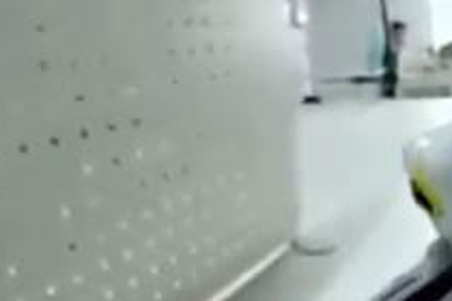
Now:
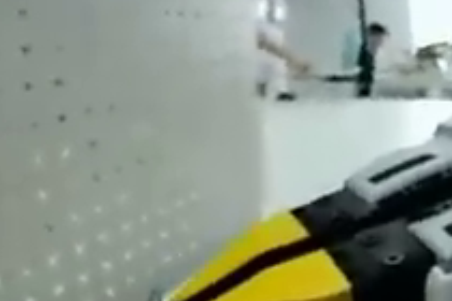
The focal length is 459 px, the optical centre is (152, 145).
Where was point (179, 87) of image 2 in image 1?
[218, 95]
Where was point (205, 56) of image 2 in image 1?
[241, 65]
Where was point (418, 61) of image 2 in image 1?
[441, 59]
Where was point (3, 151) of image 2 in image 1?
[54, 163]
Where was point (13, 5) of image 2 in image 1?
[60, 21]
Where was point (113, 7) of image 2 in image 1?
[153, 20]
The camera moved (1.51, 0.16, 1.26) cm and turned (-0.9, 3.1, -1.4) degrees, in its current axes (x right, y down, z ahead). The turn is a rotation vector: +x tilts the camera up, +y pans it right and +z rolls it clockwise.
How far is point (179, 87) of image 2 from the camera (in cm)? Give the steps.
Match in image 1: (218, 95)
Lens distortion: small
Without the rotation = (218, 95) rotated by (0.9, -3.1, 1.4) degrees = (194, 89)
Disparity in x = 194 − 179 = 15 px
Pixels from centre = 194 − 152 = 42 px
Depth = (focal length × move right − pixels from centre × move ahead) ÷ disparity = (459 × 1.51 − 42 × 1.26) ÷ 15 = (693.09 − 52.92) ÷ 15 = 640.17 ÷ 15 = 42.7 cm
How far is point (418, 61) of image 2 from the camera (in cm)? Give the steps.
Match in image 1: (441, 59)
Lens distortion: too large to triangulate
Depth by eye ≈ 311.2 cm
